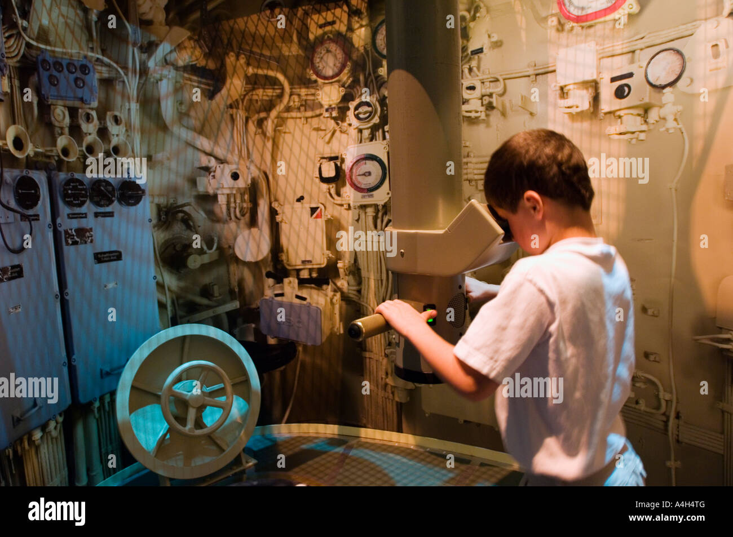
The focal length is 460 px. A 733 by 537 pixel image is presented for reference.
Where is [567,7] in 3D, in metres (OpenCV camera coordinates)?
(1.00, -1.30, 2.31)

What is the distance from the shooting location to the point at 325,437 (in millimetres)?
2752

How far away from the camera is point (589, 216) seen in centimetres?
120

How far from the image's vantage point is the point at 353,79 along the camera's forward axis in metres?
2.83

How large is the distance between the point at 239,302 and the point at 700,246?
2.55m

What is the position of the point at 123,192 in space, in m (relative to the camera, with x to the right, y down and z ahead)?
(-1.27, -0.40, 2.44)

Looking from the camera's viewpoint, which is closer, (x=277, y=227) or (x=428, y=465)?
(x=428, y=465)

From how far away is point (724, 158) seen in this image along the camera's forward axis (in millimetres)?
2061

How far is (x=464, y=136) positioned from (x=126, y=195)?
74.2 inches

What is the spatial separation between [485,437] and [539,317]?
194 cm

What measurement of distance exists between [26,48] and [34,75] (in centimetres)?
11

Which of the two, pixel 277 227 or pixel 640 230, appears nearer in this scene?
pixel 640 230

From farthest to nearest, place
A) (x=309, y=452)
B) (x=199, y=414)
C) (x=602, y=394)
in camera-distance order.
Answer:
(x=309, y=452), (x=199, y=414), (x=602, y=394)

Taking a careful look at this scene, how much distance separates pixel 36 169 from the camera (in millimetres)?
2109

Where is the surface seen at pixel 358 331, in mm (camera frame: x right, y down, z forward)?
(-21, 176, 1309)

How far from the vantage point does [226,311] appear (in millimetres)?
2977

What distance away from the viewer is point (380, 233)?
2895 mm

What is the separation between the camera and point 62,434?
2303 millimetres

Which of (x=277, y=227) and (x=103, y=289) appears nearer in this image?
(x=103, y=289)

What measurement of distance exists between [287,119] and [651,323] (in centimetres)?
234

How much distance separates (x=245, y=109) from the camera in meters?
2.89

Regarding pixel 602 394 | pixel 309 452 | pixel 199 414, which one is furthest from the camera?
pixel 309 452

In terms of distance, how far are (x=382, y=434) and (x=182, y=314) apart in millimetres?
1387
